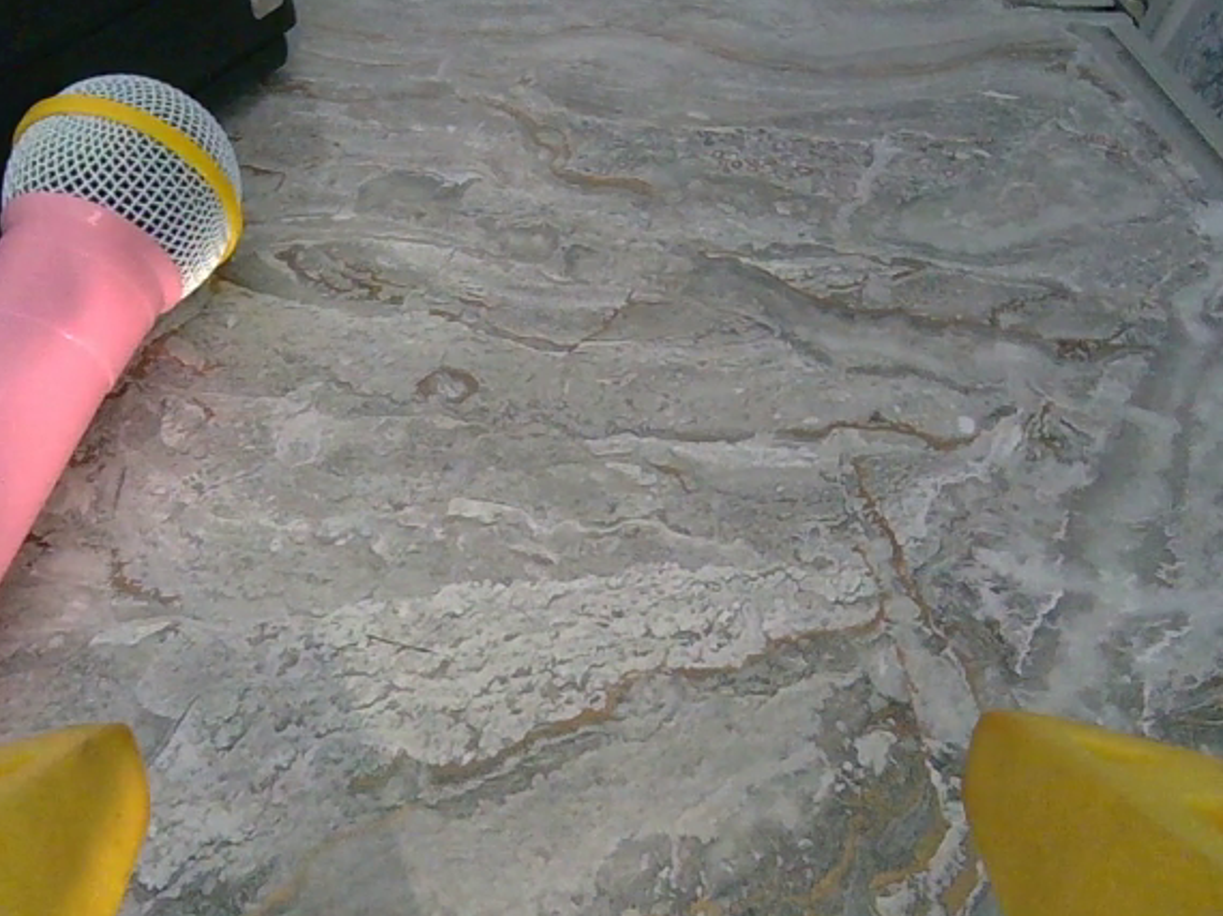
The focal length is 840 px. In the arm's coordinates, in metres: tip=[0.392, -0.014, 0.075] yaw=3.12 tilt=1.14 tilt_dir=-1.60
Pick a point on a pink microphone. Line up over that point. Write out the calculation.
Pink microphone: at (9, 400)
Where the gripper would land: (551, 883)
Offset right in the picture ≈ -0.103 m
Offset up in the picture ≈ 0.077 m
Picture right, in the arm's axes = (cos(yaw), sin(yaw)) = (cos(3.12), sin(3.12)) = (-1.000, 0.022)
Picture up, in the arm's axes = (-sin(yaw), cos(yaw)) = (-0.022, -1.000)
Move = offset right × picture right + offset up × picture up = -0.103 × (-1.000, 0.022) + 0.077 × (-0.022, -1.000) = (0.101, -0.079) m
Goal = tip + move = (0.392, -0.014) + (0.101, -0.079) = (0.493, -0.093) m
Distance to move = √(0.101² + (-0.079)²) = 0.128 m
Lined up before moving (within 0.02 m)? 0.128 ≥ 0.02, so no
